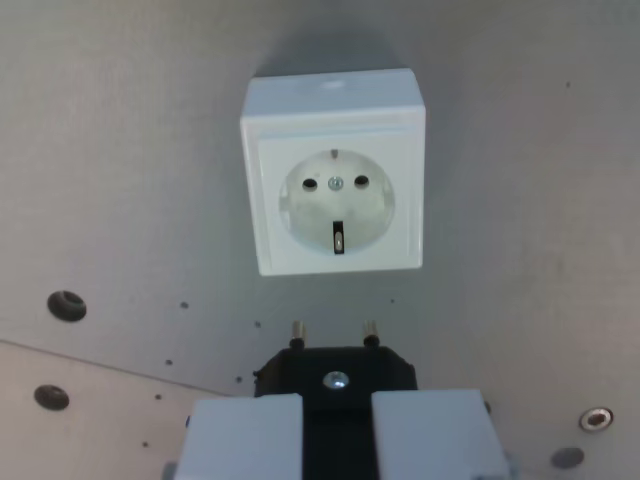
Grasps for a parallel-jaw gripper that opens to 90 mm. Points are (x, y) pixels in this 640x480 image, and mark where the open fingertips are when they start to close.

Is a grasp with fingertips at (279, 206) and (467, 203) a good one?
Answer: No

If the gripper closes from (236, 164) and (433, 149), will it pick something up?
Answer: Yes

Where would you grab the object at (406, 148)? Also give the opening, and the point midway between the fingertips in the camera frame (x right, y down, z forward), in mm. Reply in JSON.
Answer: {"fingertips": [[228, 173], [443, 161]], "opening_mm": 81, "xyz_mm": [5, -29, 230]}

